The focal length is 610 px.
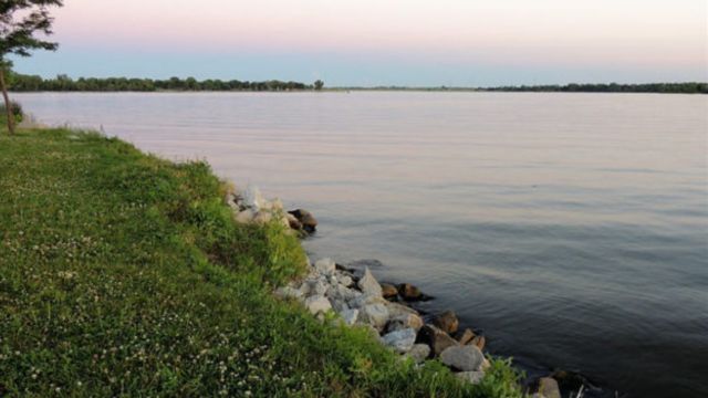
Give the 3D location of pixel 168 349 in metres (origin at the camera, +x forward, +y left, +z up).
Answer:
(7.71, 2.36, -1.92)

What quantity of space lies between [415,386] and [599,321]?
8.92 m

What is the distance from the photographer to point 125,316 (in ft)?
27.8

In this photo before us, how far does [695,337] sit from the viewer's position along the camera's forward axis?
1375 cm

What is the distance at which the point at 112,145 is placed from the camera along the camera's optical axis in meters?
30.1

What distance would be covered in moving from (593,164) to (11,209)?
119ft

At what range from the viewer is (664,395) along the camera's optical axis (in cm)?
1124

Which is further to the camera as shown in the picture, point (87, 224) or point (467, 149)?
point (467, 149)

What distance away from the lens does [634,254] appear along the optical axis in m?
20.1

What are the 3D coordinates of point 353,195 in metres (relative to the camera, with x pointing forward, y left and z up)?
(30.77, 0.03, 0.20)

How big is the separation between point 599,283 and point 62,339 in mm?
14430

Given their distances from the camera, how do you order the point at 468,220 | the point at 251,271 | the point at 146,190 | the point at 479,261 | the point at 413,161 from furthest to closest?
1. the point at 413,161
2. the point at 468,220
3. the point at 479,261
4. the point at 146,190
5. the point at 251,271

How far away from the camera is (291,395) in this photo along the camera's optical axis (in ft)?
22.5

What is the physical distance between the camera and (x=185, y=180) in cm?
1817

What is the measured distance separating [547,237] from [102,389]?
18513mm

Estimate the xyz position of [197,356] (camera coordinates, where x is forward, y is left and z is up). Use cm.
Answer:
(751, 194, -196)

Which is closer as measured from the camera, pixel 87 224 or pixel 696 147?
pixel 87 224

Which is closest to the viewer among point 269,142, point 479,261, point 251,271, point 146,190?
point 251,271

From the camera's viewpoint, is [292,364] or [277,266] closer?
[292,364]

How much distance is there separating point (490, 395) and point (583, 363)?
19.2ft

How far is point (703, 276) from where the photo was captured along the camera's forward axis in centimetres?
1784

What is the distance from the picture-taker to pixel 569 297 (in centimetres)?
1625

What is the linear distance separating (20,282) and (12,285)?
0.55ft
